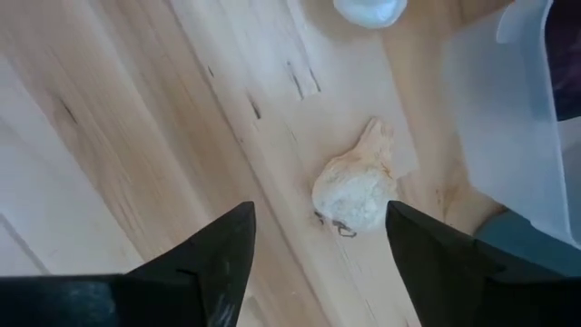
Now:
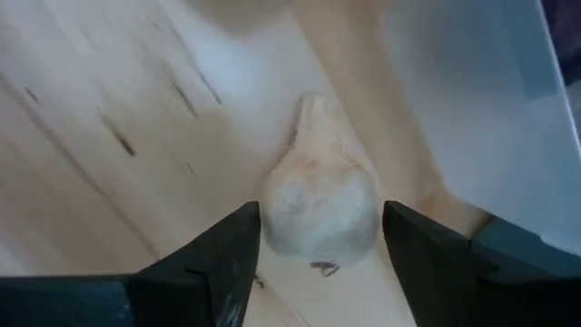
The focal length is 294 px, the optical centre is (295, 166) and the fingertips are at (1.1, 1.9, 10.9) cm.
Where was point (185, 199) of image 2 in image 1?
[285, 154]
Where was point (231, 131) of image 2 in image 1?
[323, 112]
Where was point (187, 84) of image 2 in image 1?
[300, 75]
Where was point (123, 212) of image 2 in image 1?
[247, 155]
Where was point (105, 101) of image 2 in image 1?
[249, 80]
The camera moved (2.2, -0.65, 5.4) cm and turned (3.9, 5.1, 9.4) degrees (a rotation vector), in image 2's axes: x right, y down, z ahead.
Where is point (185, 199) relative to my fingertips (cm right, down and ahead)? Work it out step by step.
In image 1: (285, 154)
Lens distortion: small
Corrected for the turn = (285, 154) rotated by (-3.9, -5.1, -9.4) degrees = (259, 178)
Parallax in x = 259 - 185 = 74 px
Pixels from centre = 259 - 295 = -36 px
Depth = (focal length · move right - pixels from centre · move ahead) / parallax = (294 · 2.2 - (-36) · 5.4) / 74 = (646.8 - (-194.4)) / 74 = 841.2 / 74 = 11.4 cm
Right of the camera = (x - centre x) · depth / focal length = (185 - 295) · 11.4 / 294 = -4.3 cm
Down from the camera = (y - centre y) · depth / focal length = (199 - 166) · 11.4 / 294 = 1.3 cm
Offset = (right, down, depth) - fingertips = (-4.3, 1.3, 11.4) - (1.1, 1.9, 10.9) = (-5.4, -0.6, 0.5) cm
If I closed now, would that point be between the fingertips? no
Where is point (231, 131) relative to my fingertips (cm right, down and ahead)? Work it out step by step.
In image 1: (323, 112)
Lens distortion: small
Corrected for the turn = (323, 112) rotated by (-3.9, -5.1, -9.4) degrees = (289, 131)
Parallax in x = 289 - 231 = 58 px
Pixels from centre = 289 - 295 = -6 px
Depth = (focal length · move right - pixels from centre · move ahead) / parallax = (294 · 2.2 - (-6) · 5.4) / 58 = (646.8 - (-32.4)) / 58 = 679.2 / 58 = 11.7 cm
Right of the camera = (x - centre x) · depth / focal length = (231 - 295) · 11.7 / 294 = -2.5 cm
Down from the camera = (y - centre y) · depth / focal length = (131 - 166) · 11.7 / 294 = -1.4 cm
Offset = (right, down, depth) - fingertips = (-2.5, -1.4, 11.7) - (1.1, 1.9, 10.9) = (-3.6, -3.3, 0.8) cm
If I closed now, would that point be between the fingertips? no
